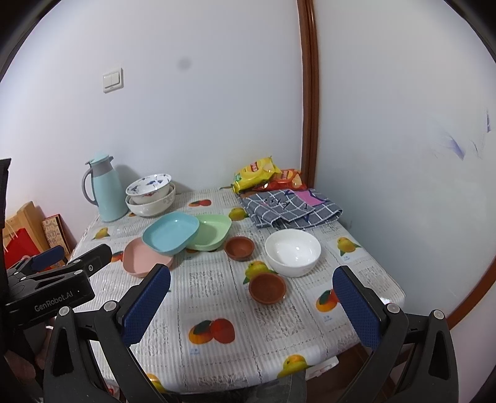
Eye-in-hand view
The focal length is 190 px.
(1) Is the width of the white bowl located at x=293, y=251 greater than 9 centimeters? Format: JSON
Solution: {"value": true}
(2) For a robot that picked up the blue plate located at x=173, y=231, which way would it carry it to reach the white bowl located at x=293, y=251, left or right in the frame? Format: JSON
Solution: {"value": "right"}
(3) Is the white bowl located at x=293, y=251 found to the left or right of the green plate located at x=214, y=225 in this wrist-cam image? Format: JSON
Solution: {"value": "right"}
